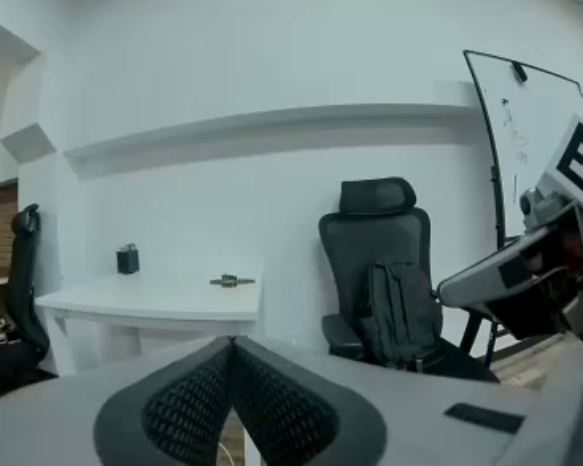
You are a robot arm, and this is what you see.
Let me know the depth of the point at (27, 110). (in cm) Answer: ~83.3 cm
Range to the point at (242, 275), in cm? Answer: ~132.8 cm
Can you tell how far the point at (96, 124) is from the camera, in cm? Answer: ~108.0 cm
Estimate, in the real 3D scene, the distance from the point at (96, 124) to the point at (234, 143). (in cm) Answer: ~90.3 cm
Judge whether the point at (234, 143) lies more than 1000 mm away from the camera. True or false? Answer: True
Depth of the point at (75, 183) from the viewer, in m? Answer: ~1.183 m
